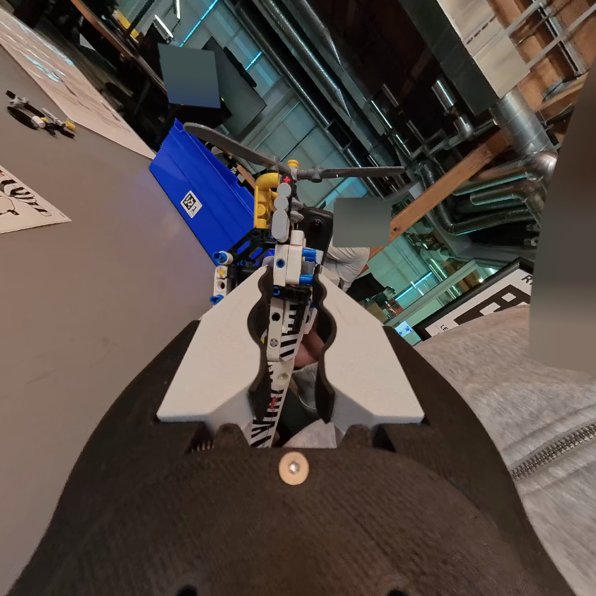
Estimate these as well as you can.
- Which is farther from the spot the photo was taken from, pixel column 489, row 244 or pixel column 498, row 8?
- Pixel column 489, row 244.
- Which is farther from the spot the photo was taken from, pixel column 426, row 352 or pixel column 137, row 335?
- Pixel column 426, row 352.
- Which is farther from the spot the photo was taken from, pixel column 212, row 368 or pixel column 29, row 308?
- Pixel column 29, row 308.
- Tell me the distance between the camera and pixel column 481, row 218.
- 126.2 in.
